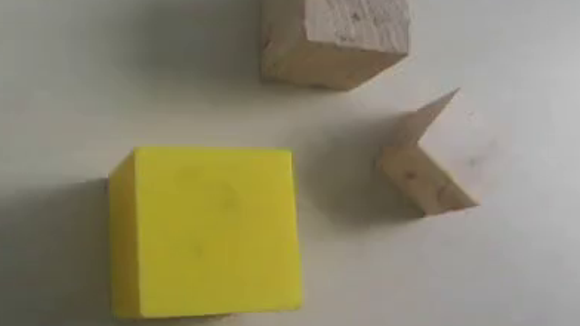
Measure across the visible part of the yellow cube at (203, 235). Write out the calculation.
Real size ≈ 5.9 cm
Opposite edges: (200, 149), (207, 315)
Apparent size = √((207 - 200)² + (315 - 149)²) = 166 px
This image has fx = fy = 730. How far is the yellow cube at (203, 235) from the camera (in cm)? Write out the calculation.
Distance from the camera = focal length × real size / apparent size = 730 × 5.9 / 166 = 25.9 cm
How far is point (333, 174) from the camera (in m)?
0.345
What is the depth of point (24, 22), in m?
0.310
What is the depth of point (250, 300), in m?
0.257
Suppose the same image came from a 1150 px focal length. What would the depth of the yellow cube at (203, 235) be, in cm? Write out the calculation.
Distance from the camera = focal length × real size / apparent size = 1150 × 5.9 / 166 = 40.9 cm
